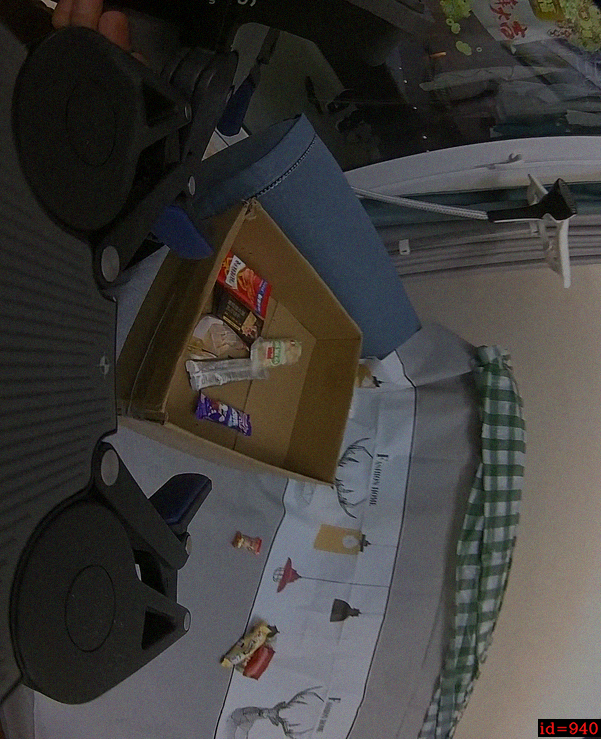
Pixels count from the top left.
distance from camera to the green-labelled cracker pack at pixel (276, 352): 0.519 m
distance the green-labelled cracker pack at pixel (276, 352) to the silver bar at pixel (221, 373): 0.100 m
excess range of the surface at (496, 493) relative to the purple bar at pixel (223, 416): 0.206 m
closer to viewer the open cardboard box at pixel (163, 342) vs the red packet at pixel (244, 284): the open cardboard box
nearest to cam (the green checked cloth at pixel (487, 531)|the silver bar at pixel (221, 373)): the silver bar
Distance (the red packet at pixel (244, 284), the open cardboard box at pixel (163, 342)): 0.194 m
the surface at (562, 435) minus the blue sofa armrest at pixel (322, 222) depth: 0.239 m
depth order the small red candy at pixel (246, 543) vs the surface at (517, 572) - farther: the surface at (517, 572)
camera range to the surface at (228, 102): 0.185 m
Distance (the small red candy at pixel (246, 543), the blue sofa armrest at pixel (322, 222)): 0.528 m
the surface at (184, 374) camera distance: 0.417 m
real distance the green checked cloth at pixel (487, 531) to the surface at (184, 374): 0.706 m
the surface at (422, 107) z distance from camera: 1.166 m
